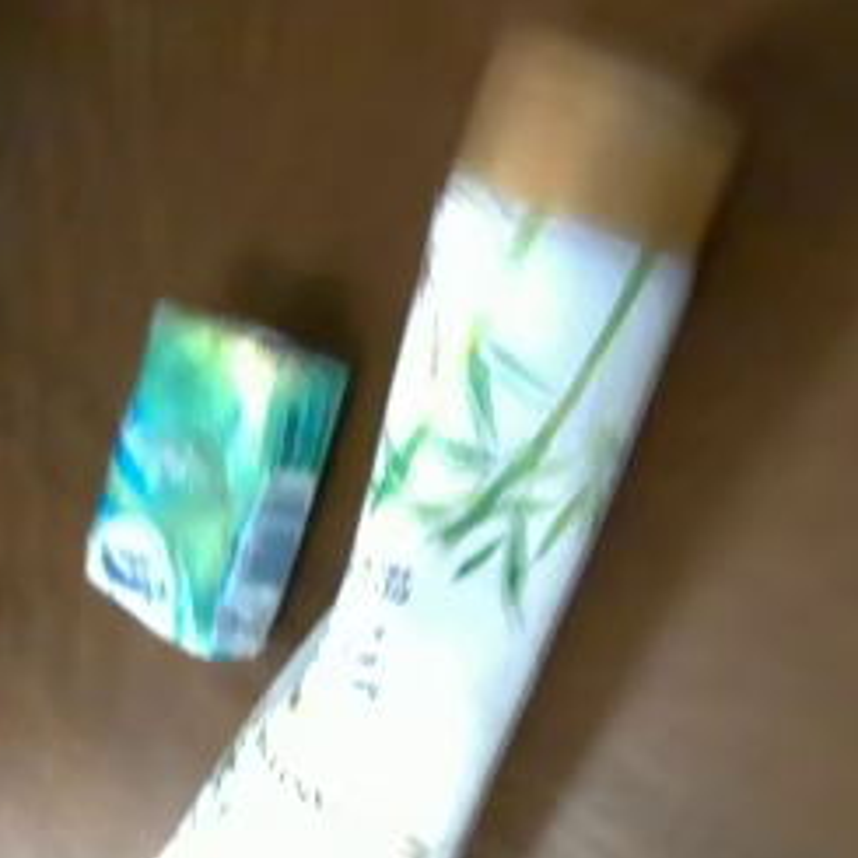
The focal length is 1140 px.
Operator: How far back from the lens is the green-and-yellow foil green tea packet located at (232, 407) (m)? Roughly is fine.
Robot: 0.27 m.
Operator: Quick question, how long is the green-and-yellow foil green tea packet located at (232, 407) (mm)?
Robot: 78 mm.
